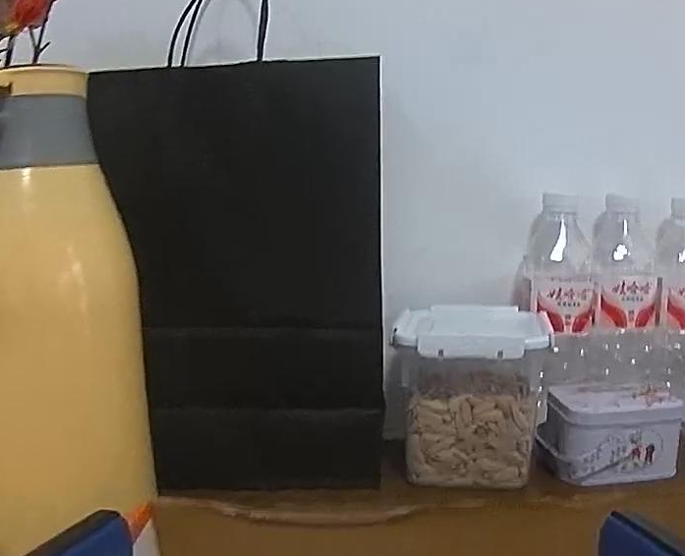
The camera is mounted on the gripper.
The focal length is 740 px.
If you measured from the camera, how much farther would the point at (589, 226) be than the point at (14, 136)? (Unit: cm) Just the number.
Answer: 24.5
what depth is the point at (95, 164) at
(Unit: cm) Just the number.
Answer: 45.4
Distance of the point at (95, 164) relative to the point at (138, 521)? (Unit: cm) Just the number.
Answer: 23.0
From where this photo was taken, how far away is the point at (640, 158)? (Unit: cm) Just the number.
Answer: 64.9
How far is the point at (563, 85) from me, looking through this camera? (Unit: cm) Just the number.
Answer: 64.0
